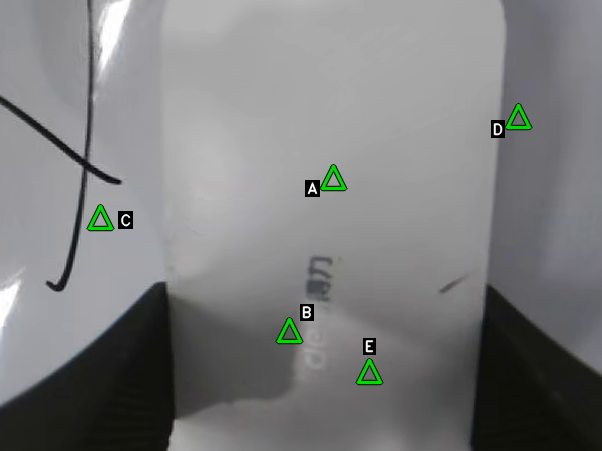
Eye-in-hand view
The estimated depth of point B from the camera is 10.0 centimetres.
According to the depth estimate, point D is 11.8 centimetres from the camera.
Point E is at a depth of 10.0 centimetres.
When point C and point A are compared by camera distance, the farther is point C.
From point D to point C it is 10.5 centimetres.
